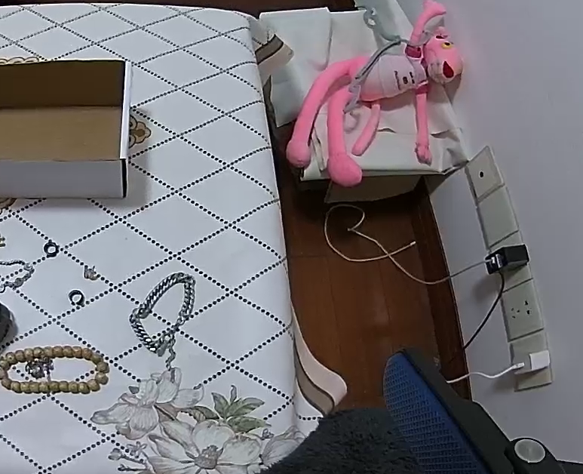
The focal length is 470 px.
[request] The open white cardboard box at (x=39, y=127) and the pink plush toy at (x=382, y=90): distance in millimetres?
[reply] Going straight from the open white cardboard box at (x=39, y=127) to the pink plush toy at (x=382, y=90) covers 677mm.
[request] Tell me how far into the scene the spot at (x=391, y=271) sits, measured from the camera. (Unit: millimetres)
[reply] The spot at (x=391, y=271) has a depth from the camera of 1014mm.
[request] Is the open white cardboard box at (x=39, y=127) less than 800mm from the camera? Answer yes or no.
[reply] Yes.
[request] Range to the pink plush toy at (x=382, y=90) in millimetres?
[reply] The pink plush toy at (x=382, y=90) appears at a camera distance of 899mm.
[request] I'd like to know how much farther the spot at (x=424, y=88) is than the spot at (x=323, y=438) from where the camera is. (Unit: millimetres)
[reply] Along the optical axis, the spot at (x=424, y=88) lies beyond the spot at (x=323, y=438) by 520mm.
[request] If you measured straight from the spot at (x=424, y=88) to the spot at (x=219, y=225) with a ruler, what would you get in millimetres?
[reply] distance from the spot at (x=424, y=88) to the spot at (x=219, y=225) is roughly 636mm
[request] Quick one: depth of the spot at (x=219, y=225) in millimetres?
[reply] The spot at (x=219, y=225) appears at a camera distance of 450mm.
